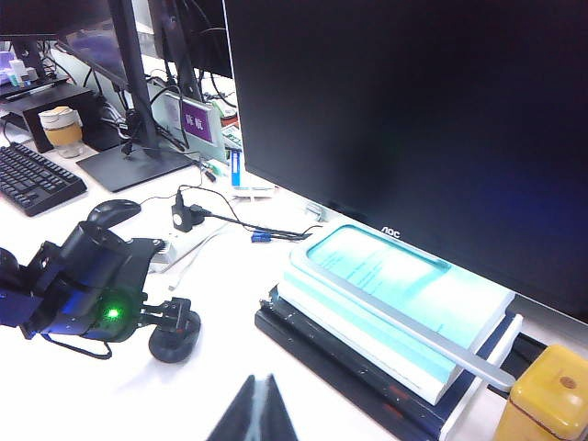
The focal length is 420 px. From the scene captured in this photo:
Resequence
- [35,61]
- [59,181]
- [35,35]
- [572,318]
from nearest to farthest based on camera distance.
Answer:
[572,318]
[59,181]
[35,35]
[35,61]

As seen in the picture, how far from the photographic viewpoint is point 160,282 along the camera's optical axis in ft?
2.37

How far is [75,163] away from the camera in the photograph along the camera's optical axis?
1121 mm

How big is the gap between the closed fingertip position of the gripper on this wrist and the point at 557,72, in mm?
315

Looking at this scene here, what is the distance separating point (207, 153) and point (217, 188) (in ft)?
0.38

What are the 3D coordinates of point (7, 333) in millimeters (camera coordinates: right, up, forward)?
(-448, -177, 643)

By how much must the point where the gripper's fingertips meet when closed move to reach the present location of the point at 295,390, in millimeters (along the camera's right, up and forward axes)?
(4, -185, 446)

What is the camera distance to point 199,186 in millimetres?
1002

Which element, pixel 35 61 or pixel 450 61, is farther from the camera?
pixel 35 61

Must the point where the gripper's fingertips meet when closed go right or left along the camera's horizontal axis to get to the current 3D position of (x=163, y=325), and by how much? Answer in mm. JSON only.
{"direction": "left", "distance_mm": 148}

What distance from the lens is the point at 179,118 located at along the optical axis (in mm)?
1048

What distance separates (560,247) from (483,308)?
17.2 cm

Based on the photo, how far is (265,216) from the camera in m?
0.87

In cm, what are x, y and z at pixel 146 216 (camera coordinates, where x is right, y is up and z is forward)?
(-32.9, 0.6, 90.1)

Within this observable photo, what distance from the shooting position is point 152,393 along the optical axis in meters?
0.55

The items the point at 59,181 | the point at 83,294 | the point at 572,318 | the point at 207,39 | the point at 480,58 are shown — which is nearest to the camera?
the point at 480,58

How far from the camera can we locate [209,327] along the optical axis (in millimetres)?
636

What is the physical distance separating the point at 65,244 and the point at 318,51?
1.055ft

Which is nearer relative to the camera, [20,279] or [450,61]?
[450,61]

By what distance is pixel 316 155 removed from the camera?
0.52 meters

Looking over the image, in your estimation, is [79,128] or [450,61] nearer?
[450,61]

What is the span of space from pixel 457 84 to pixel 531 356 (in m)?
0.41

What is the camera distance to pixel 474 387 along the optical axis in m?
0.48

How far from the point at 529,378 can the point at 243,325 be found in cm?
38.7

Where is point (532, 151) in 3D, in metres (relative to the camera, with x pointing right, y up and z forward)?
(0.187, 0.055, 0.337)

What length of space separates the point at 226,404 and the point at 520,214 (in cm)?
40.6

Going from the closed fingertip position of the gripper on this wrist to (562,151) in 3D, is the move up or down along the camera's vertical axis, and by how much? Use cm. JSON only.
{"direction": "up", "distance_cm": 8.9}
